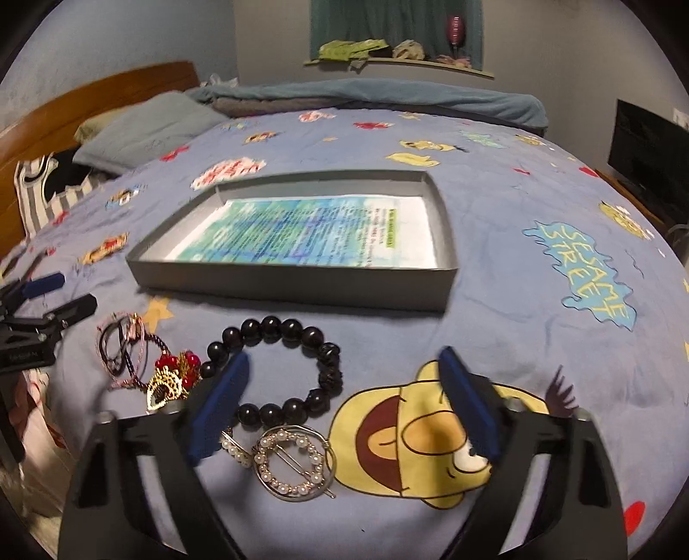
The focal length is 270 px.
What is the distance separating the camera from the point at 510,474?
40 millimetres

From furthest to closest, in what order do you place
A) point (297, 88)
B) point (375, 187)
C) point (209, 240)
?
point (297, 88) > point (375, 187) > point (209, 240)

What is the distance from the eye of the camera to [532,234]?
23.5 centimetres

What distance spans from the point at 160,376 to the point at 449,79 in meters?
2.482

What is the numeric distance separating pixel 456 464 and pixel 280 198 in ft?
1.105

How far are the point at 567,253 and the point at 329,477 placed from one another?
30.6cm

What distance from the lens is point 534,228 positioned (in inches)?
9.63

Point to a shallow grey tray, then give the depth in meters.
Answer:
(293, 287), 0.173 meters

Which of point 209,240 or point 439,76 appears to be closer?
point 209,240

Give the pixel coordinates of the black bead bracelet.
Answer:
(293, 330)

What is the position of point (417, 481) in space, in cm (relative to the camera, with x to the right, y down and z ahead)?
(3.9, 10.1, 10.3)

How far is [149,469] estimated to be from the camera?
108mm

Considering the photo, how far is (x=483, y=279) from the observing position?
190mm

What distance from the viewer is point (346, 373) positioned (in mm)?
148

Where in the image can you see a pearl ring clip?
(282, 436)

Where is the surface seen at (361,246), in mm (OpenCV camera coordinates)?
(18, -33, 236)

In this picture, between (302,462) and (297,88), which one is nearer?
(302,462)

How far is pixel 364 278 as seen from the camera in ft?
0.514

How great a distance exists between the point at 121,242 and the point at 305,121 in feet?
2.422

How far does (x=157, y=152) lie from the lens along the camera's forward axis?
659 mm
